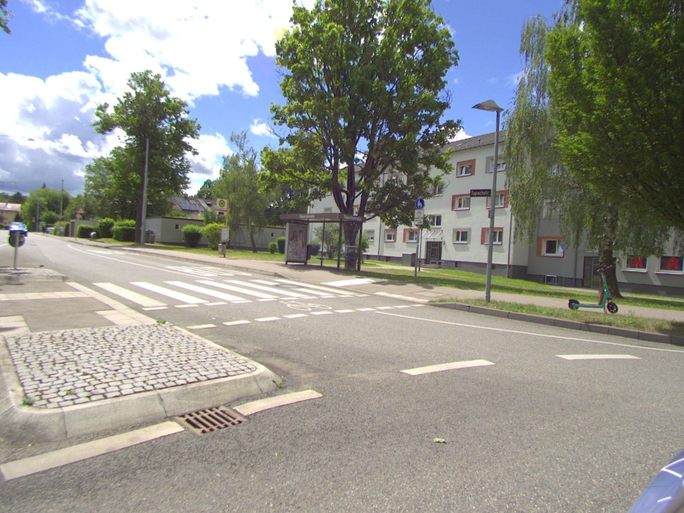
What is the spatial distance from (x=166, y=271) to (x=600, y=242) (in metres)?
18.0

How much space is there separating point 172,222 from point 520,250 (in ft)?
116

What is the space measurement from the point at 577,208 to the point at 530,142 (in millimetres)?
3498

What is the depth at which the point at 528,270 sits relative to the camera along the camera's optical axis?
34461 mm

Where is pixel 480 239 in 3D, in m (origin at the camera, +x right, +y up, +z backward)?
(11.06, 1.30, -36.28)

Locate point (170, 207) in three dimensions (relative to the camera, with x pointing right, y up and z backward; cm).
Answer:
(-2397, 665, -6089)

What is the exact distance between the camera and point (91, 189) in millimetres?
54148

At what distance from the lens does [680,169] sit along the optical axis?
29.2ft

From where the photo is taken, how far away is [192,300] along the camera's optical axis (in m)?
9.85

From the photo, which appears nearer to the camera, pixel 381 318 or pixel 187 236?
pixel 381 318

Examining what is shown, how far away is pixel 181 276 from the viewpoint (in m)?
14.4

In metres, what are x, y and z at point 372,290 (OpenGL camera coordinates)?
(0.93, -1.00, -13.91)

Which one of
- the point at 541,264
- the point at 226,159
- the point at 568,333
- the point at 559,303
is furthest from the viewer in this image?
the point at 226,159

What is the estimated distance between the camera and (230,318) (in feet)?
26.8

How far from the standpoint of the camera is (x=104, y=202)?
55.0 m

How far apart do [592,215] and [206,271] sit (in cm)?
1831

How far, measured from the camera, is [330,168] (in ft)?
81.7

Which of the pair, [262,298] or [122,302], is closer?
[122,302]

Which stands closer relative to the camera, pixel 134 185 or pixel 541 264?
pixel 541 264

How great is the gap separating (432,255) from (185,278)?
30.1 m

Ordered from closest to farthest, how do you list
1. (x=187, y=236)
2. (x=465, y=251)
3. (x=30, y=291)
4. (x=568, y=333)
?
(x=568, y=333), (x=30, y=291), (x=465, y=251), (x=187, y=236)

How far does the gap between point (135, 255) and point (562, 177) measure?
22249 mm

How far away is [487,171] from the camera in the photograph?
118 feet
